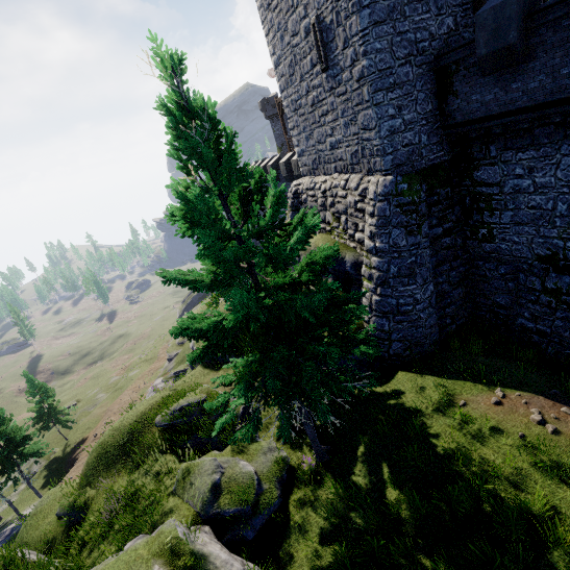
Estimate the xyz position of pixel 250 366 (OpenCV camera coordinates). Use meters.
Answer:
(-0.82, 1.98, 8.02)

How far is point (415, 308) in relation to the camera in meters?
14.3

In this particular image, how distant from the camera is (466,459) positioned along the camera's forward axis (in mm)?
9552

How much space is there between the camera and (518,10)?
10047 millimetres

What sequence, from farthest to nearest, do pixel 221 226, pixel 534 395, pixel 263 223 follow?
pixel 534 395 > pixel 263 223 > pixel 221 226

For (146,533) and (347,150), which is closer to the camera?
(146,533)

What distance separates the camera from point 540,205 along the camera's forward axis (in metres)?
12.3

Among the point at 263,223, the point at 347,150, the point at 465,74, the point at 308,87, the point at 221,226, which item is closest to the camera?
the point at 221,226

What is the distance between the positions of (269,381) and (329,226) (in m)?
13.3

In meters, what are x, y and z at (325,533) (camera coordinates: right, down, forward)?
(1.21, 7.33, 9.48)

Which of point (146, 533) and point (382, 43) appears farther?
point (382, 43)

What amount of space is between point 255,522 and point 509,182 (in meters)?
15.4

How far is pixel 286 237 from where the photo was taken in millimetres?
9102

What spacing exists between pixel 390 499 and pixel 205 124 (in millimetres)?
10753

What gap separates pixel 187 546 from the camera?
8.57 m

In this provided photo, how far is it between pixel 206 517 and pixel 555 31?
1807cm

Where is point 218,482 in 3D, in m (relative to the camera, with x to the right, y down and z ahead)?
(-2.24, 6.72, 11.09)

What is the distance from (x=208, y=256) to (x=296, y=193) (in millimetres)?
15696

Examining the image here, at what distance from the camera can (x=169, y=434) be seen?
16.0 m

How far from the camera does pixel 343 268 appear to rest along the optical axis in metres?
16.5

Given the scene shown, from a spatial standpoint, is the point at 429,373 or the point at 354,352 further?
the point at 429,373

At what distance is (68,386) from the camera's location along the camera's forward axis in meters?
72.4

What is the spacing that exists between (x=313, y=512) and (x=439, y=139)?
15247 millimetres
